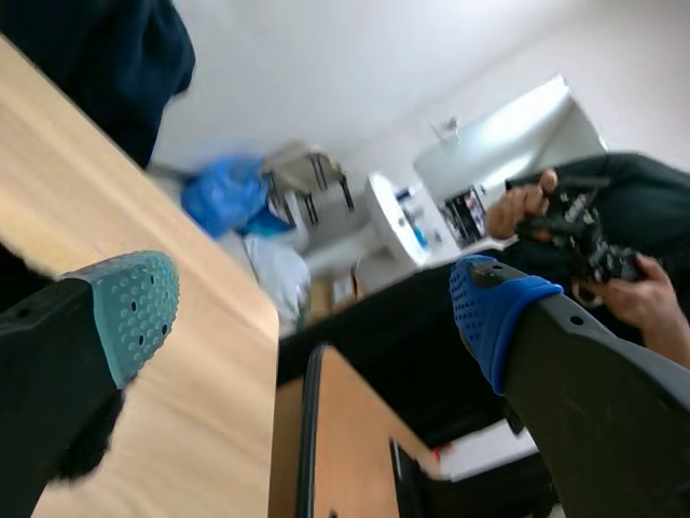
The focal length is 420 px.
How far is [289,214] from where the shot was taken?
2151mm

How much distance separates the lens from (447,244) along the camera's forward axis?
2372mm

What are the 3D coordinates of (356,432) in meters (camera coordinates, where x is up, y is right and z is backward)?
(-0.251, 0.007, -0.602)

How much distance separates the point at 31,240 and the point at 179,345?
14.6 cm

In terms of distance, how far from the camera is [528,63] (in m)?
2.137

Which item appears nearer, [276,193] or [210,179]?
[210,179]

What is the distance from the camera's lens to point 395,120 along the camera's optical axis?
2265 mm

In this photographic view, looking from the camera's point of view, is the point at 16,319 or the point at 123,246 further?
the point at 123,246

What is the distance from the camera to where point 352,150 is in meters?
2.394

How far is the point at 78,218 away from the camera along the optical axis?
1.157 feet

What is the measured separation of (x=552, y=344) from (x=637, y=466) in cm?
2.5

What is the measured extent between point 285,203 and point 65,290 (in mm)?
2094

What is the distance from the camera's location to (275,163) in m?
2.025

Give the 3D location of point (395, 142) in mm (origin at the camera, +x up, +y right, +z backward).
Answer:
(646, 247, -2403)

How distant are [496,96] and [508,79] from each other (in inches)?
3.96

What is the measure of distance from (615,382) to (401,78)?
2012 millimetres

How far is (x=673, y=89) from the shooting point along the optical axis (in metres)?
1.943

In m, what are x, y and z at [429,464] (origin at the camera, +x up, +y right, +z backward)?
(-0.401, 0.151, -0.809)

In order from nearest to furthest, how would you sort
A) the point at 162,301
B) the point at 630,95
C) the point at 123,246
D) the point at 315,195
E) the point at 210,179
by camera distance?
the point at 162,301, the point at 123,246, the point at 210,179, the point at 630,95, the point at 315,195

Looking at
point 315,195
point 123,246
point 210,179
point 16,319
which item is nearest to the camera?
point 16,319

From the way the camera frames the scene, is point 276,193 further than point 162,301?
Yes

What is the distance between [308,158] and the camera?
80.15 inches

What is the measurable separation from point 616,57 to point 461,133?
0.789 metres
